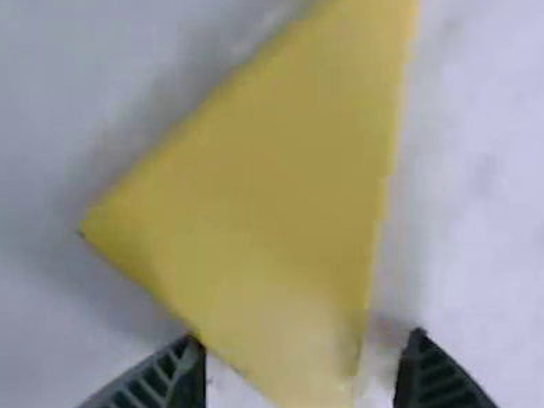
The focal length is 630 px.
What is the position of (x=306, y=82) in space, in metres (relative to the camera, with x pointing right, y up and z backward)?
(0.006, 0.019, -0.103)

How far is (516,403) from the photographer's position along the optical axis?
0.129m

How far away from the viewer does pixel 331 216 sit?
112mm

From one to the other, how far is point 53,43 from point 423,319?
82 mm

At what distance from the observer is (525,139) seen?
0.354 ft

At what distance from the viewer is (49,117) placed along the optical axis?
0.103m

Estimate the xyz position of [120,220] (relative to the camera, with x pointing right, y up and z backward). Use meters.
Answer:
(-0.027, -0.003, -0.110)

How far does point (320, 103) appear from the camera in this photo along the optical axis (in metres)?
0.104

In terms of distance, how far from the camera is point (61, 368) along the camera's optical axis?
12.1 cm

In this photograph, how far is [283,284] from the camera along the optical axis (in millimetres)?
117

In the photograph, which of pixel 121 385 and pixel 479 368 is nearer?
pixel 121 385

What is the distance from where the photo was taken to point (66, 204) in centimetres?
10.9

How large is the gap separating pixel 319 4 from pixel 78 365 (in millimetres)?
80

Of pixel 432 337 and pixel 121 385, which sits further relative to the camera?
pixel 432 337

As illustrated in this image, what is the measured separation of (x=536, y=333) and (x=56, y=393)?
0.313 ft

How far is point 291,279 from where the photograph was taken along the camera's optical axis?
0.382 ft

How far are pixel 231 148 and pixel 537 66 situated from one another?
1.98 inches

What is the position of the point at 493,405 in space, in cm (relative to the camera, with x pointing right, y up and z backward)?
(3.5, -3.2, -10.1)

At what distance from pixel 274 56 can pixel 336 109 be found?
0.044 feet

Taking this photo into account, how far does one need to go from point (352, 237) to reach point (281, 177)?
0.057ft
